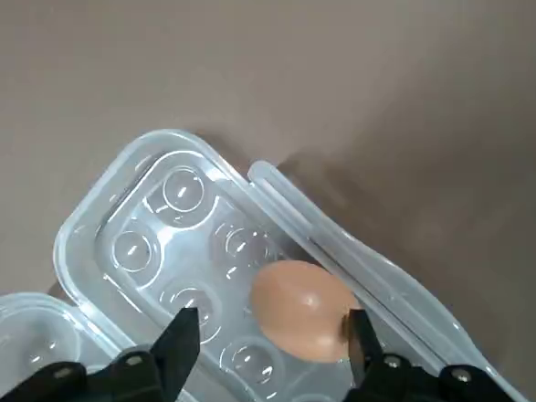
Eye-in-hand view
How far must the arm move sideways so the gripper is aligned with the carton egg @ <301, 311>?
right: 12 millimeters
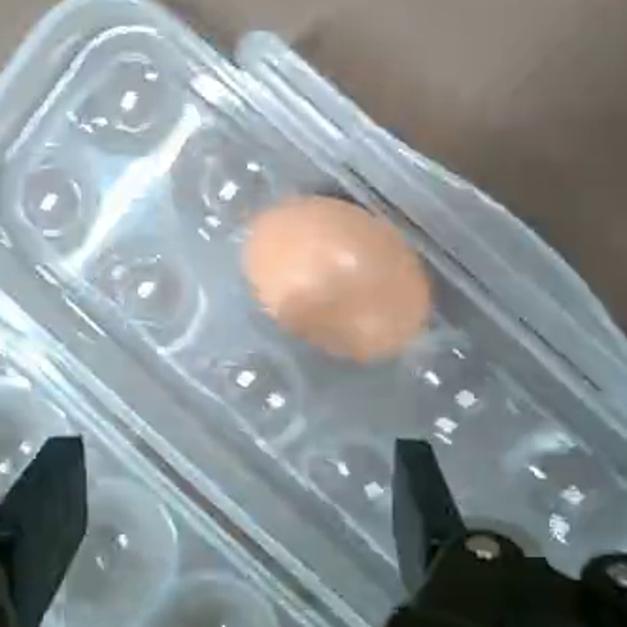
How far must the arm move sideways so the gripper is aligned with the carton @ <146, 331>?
left: 40 millimeters
